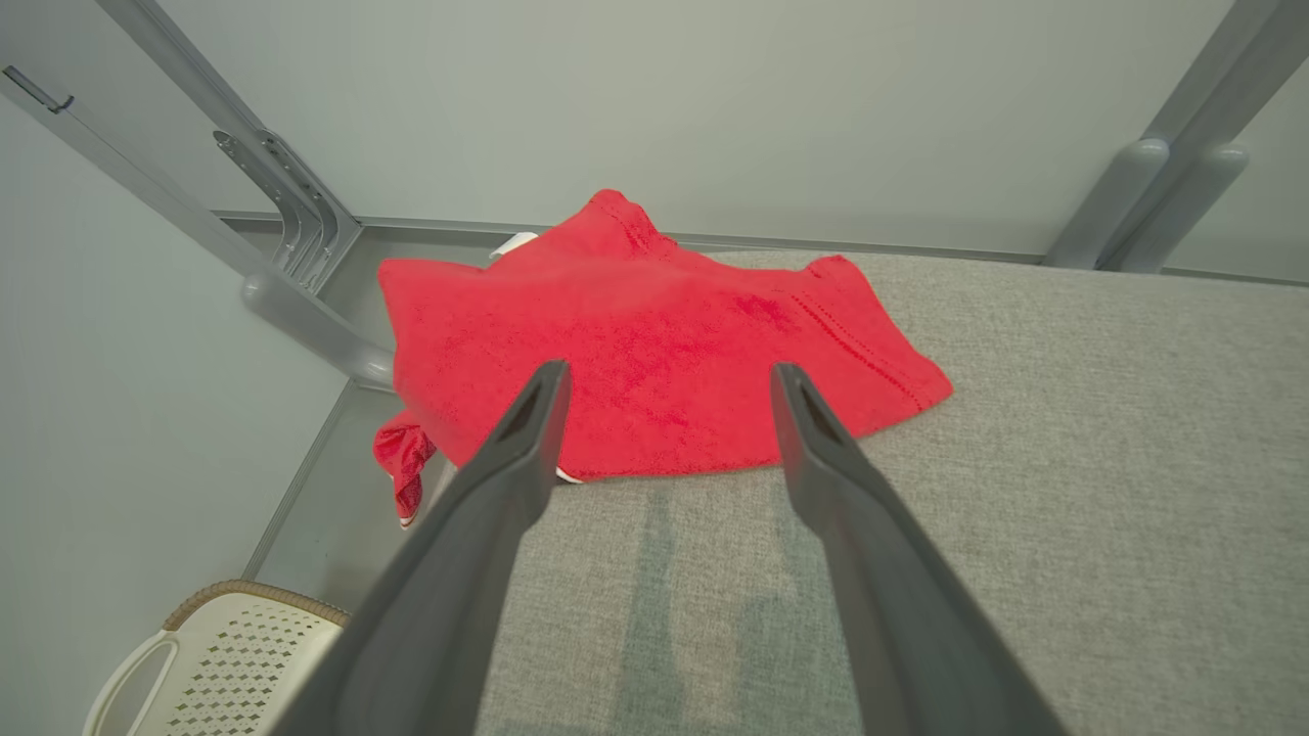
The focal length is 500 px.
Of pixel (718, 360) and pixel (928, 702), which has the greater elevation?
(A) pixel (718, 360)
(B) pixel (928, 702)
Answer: (B)
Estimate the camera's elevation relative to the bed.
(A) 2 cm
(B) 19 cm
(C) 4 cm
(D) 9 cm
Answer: (B)
